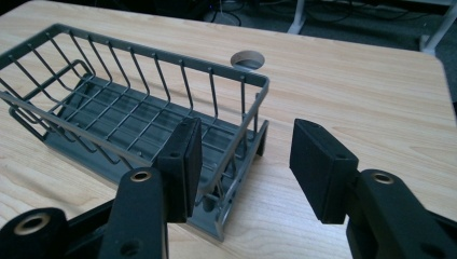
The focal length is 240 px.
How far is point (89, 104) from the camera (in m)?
0.28
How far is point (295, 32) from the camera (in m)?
1.46
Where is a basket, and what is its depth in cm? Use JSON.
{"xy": [100, 93], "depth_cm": 28.6}
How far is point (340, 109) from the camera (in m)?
0.27
